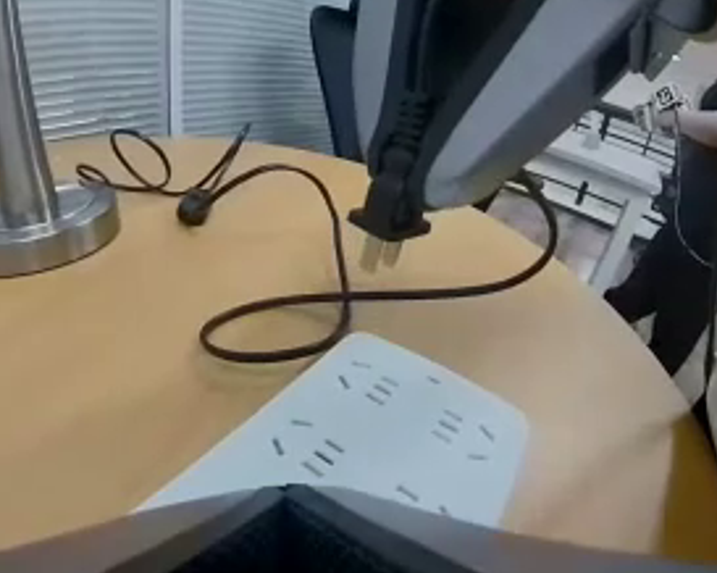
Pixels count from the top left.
Query: Can the camera see the strip right now? Return a boolean.
Result: True
